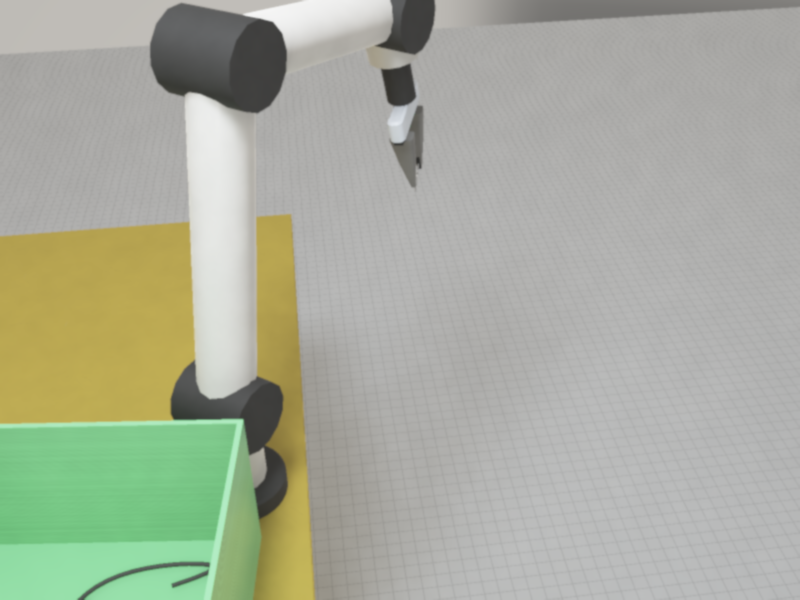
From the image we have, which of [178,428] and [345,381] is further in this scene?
[345,381]

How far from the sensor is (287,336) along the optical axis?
5.398 feet

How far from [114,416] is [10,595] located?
1.133 ft

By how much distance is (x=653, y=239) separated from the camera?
331.2 centimetres

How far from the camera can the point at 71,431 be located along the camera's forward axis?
1.15m

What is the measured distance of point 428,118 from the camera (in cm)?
416.7

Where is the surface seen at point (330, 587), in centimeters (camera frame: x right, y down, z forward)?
(-15.9, 65.8, 212.2)

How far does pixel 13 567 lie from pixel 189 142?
0.63m

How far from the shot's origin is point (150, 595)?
1.20m

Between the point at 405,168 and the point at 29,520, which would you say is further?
the point at 405,168

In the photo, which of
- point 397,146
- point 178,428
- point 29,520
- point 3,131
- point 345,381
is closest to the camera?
point 178,428

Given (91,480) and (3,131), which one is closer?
(91,480)

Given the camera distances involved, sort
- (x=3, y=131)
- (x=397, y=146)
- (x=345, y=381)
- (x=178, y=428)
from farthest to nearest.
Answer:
(x=3, y=131)
(x=345, y=381)
(x=397, y=146)
(x=178, y=428)

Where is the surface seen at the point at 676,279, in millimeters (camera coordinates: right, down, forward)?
(926, -69, 3106)

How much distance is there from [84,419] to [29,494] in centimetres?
27.2

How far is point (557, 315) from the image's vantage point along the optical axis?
295.3cm

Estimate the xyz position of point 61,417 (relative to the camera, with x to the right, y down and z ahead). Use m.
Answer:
(-0.541, 0.188, 1.483)

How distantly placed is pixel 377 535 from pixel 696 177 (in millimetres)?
2168

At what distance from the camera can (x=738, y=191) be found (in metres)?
3.58

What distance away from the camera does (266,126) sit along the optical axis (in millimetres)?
4125

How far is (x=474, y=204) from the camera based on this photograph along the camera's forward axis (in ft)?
11.60

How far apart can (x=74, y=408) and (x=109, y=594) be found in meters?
0.39

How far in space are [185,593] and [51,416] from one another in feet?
1.45
